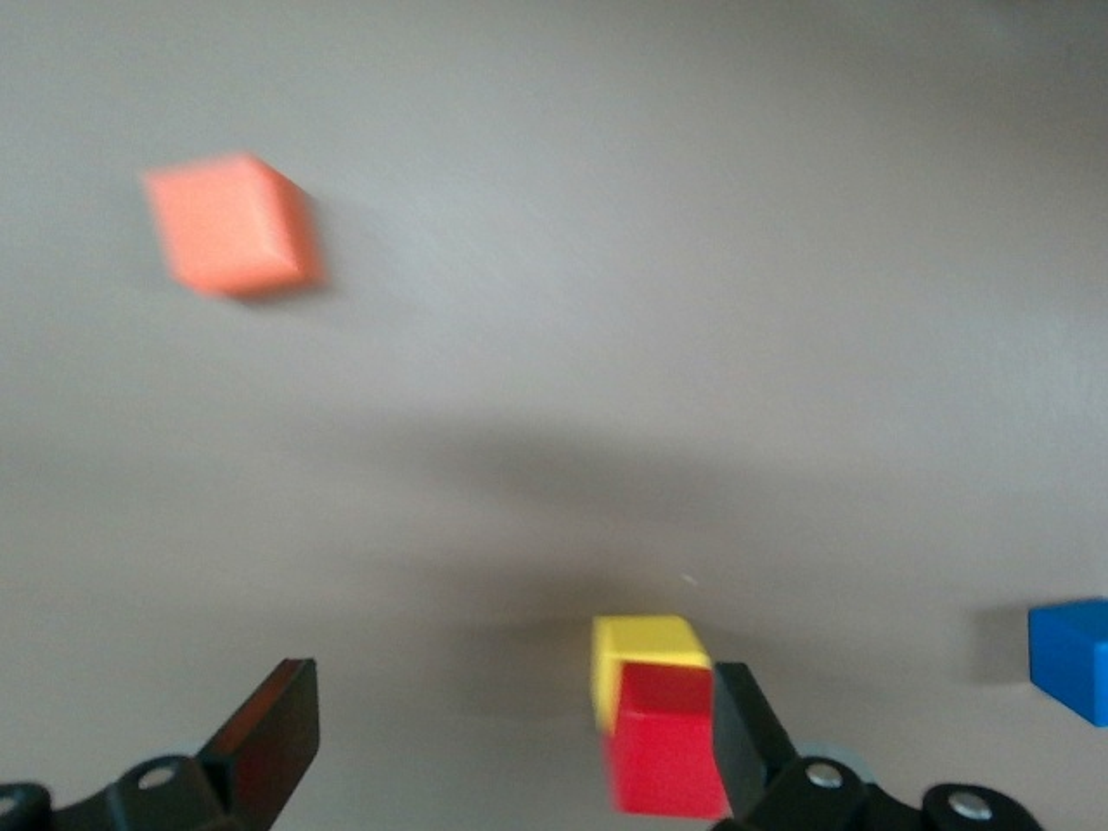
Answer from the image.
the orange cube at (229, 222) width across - 0.075 m
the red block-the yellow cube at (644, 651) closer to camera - The red block
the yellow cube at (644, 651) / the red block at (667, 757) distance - 0.065 m
